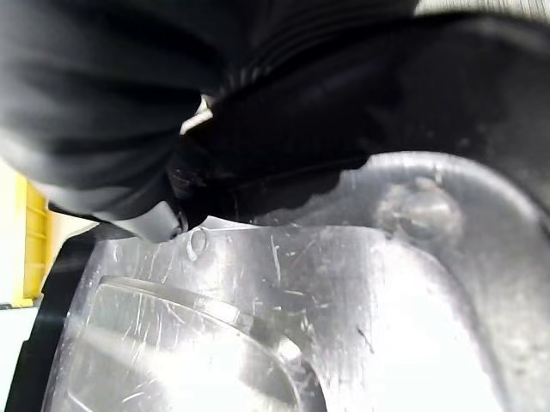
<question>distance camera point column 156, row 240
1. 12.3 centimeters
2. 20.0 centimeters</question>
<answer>1.</answer>
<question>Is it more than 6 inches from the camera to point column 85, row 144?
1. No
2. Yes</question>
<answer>1.</answer>
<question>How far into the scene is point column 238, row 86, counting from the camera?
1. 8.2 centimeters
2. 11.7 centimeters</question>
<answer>1.</answer>
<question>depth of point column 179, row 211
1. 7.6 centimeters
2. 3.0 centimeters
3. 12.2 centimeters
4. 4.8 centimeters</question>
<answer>3.</answer>
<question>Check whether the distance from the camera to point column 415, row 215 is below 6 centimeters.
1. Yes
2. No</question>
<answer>2.</answer>
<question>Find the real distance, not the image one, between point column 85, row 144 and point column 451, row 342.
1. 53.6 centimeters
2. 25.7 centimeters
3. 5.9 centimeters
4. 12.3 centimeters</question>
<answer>4.</answer>
